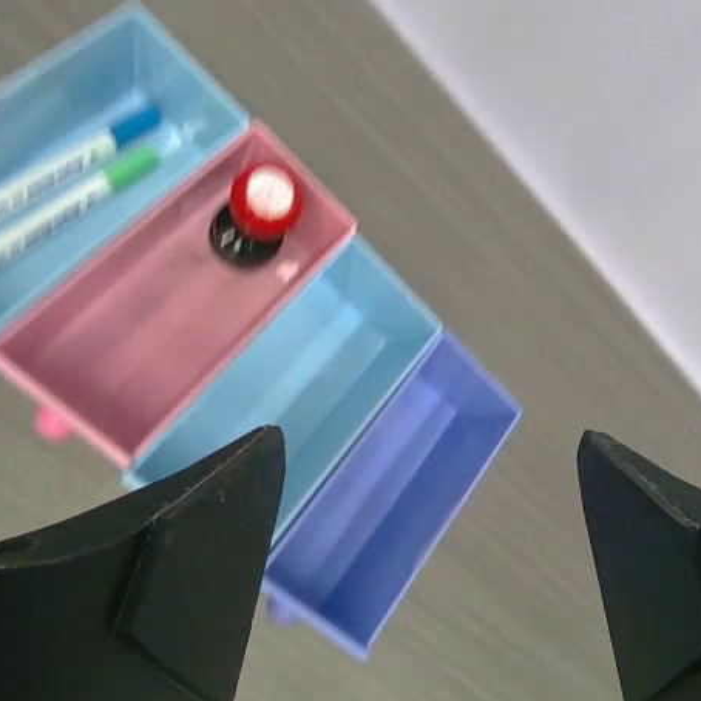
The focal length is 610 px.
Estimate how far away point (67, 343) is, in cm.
31.6
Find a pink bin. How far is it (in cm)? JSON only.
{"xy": [113, 355], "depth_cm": 32.6}
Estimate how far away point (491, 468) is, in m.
0.45
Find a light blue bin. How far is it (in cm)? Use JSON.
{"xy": [122, 65], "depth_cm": 31.4}
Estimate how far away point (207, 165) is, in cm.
29.6
